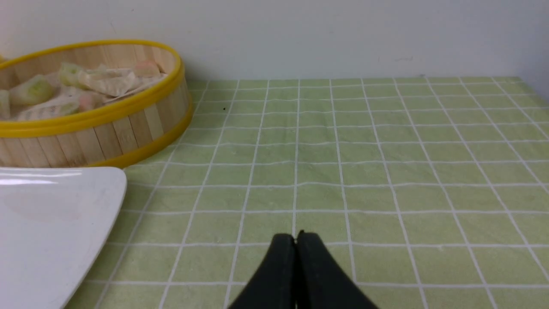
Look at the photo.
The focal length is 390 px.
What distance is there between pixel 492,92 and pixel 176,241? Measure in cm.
46 cm.
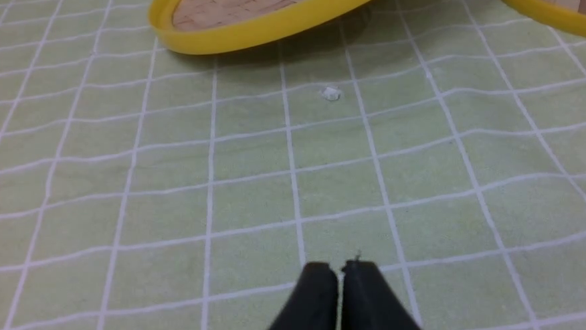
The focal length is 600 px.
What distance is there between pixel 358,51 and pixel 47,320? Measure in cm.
26 cm.
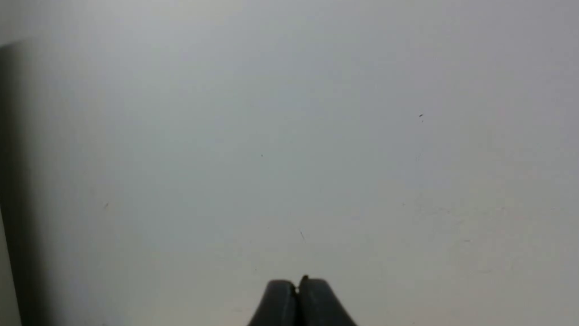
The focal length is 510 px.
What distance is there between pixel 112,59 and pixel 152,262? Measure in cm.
40 cm.
